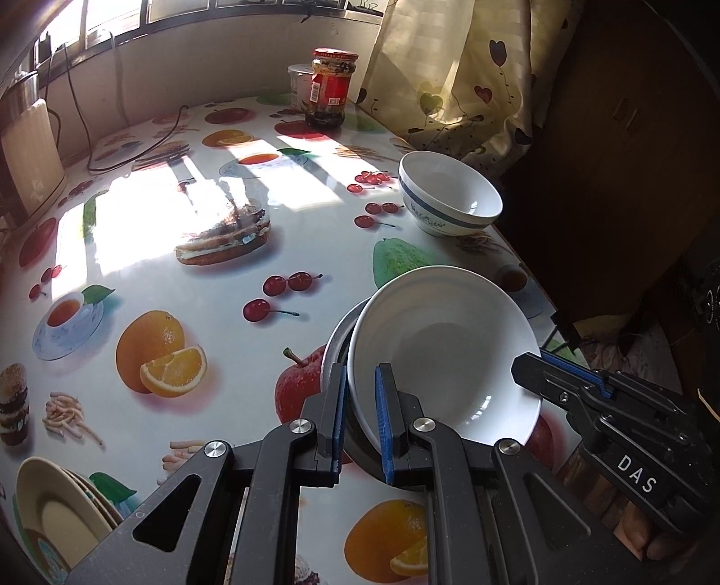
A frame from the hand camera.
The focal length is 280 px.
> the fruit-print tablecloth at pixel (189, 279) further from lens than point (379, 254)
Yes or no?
No.
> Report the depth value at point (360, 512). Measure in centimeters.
13.8 cm.
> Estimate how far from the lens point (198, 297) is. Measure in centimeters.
19.2 cm.
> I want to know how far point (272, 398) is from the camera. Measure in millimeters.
167 mm.
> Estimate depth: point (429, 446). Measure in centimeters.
7.0 cm.
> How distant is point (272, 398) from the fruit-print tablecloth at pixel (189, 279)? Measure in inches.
4.7 in.
